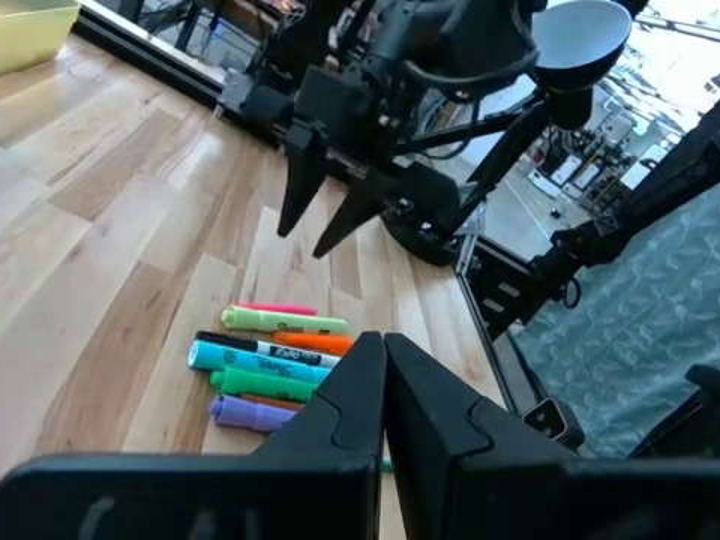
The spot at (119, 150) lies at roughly 49.3 cm from the camera.
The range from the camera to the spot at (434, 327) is 58.7 cm.
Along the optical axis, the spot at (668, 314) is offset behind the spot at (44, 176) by 196.4 cm.
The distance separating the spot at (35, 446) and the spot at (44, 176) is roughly 25.2 cm.
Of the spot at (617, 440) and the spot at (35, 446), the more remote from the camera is the spot at (617, 440).
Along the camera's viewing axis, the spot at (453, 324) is 62.3 cm out.
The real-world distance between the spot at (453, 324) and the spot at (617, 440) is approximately 223.7 cm.
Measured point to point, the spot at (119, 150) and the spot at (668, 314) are 256.7 cm apart.
